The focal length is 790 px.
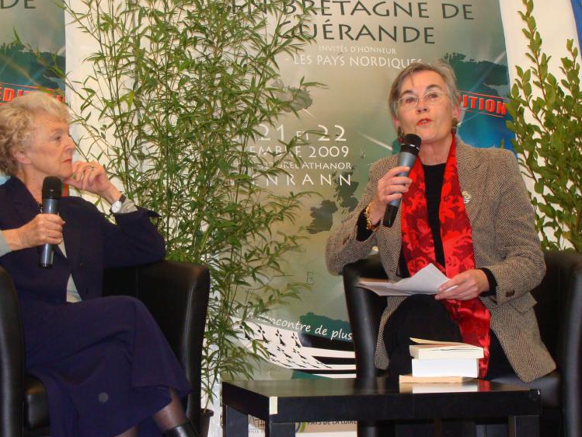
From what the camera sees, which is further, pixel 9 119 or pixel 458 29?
pixel 458 29

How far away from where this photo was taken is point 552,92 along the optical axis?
3.48m

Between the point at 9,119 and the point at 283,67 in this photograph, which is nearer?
the point at 9,119

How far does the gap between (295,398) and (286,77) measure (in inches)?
107

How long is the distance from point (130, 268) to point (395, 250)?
94cm

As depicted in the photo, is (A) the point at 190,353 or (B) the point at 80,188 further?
(B) the point at 80,188

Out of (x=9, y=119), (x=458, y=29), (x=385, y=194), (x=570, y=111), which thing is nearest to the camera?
(x=385, y=194)

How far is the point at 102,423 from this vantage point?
2220mm

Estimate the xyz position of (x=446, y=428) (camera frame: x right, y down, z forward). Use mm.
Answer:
(413, 559, 2123)

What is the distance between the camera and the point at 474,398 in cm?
172

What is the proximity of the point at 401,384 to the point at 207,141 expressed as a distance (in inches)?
72.1

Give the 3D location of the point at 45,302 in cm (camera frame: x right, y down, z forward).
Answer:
(-81, 27, 258)

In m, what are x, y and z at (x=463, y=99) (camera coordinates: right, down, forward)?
(0.93, -0.64, 4.32)

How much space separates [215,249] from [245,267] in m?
0.29

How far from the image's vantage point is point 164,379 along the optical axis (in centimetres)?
229

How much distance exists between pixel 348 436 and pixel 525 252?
1.89 meters

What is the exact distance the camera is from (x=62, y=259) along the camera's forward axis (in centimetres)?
270

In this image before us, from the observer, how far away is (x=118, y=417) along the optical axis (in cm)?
223

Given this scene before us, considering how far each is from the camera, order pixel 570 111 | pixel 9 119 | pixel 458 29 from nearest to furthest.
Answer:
pixel 9 119 < pixel 570 111 < pixel 458 29

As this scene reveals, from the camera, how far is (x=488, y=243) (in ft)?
8.66

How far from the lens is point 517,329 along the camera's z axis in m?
2.46

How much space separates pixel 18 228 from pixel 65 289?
0.85 feet

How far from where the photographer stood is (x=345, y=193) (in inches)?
163
